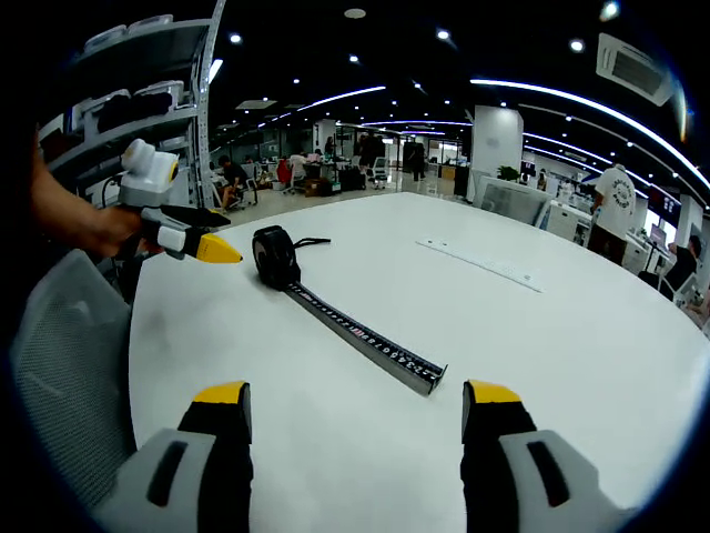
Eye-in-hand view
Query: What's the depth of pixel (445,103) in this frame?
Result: ~4.252 m
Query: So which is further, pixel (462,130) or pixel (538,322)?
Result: pixel (462,130)
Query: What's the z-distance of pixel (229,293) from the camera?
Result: ~0.334 m
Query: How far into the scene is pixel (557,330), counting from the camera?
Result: ~0.246 m
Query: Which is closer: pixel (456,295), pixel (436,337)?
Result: pixel (436,337)
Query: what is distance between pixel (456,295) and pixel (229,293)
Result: ~0.354 m
